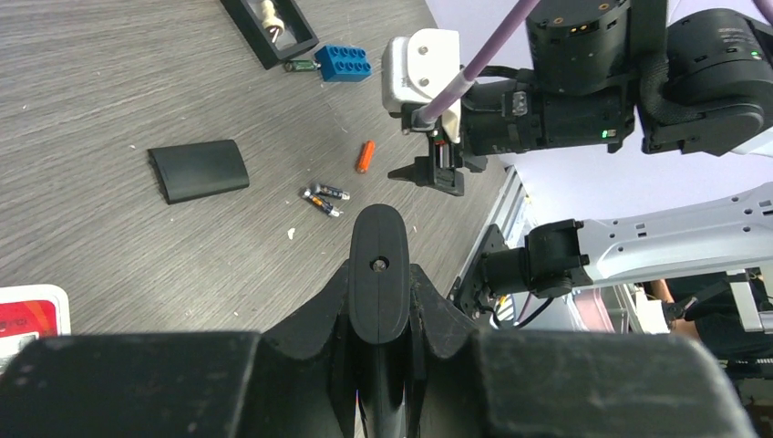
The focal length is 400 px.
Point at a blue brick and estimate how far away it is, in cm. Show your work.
Position in the image: (345, 63)
Endpoints: (343, 46), (343, 81)
Apparent size = 81 − 46 = 35 px
Physical size ≈ 3.5 cm
Depth = focal length × physical size / apparent size = 400 × 3.5 / 35 = 40.0 cm
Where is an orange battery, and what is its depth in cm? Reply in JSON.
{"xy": [363, 163], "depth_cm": 42.3}
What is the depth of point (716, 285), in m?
1.231
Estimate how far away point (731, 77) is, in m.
0.223
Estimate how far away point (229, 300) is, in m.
0.280
